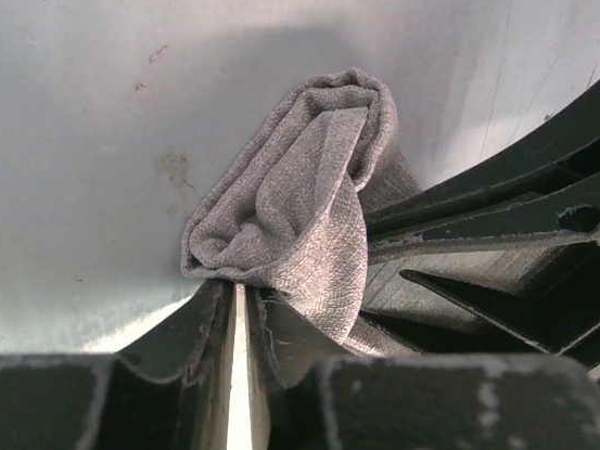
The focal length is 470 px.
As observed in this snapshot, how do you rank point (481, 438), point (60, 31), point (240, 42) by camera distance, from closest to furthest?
point (481, 438), point (60, 31), point (240, 42)

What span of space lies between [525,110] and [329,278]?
18.6cm

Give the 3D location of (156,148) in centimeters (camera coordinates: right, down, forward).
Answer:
(-3.7, -2.0, 11.6)

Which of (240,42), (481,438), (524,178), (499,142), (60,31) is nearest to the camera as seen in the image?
(481,438)

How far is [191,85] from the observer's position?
0.380 ft

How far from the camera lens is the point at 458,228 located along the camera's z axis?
137 mm

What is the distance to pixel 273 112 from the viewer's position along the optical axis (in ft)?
0.453

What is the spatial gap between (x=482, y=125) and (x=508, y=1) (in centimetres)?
5.4

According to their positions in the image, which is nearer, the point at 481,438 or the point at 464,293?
the point at 481,438

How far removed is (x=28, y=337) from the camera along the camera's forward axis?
111mm

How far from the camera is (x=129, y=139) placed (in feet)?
0.360

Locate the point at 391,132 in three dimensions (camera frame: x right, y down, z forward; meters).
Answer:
(0.025, -0.026, 0.132)

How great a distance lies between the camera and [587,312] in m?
0.141

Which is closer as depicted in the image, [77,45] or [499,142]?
[77,45]

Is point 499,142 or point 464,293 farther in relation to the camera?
point 499,142

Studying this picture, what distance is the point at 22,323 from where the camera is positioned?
0.108 m

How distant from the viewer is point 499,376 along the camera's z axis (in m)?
0.036

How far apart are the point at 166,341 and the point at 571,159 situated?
12.2cm

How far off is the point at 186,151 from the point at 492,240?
85mm

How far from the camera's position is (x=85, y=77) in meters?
0.097

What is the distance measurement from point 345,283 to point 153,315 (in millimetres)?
58

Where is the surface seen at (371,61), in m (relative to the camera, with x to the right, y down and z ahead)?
(0.023, -0.055, 0.160)

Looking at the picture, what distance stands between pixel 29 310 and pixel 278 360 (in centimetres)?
7.3
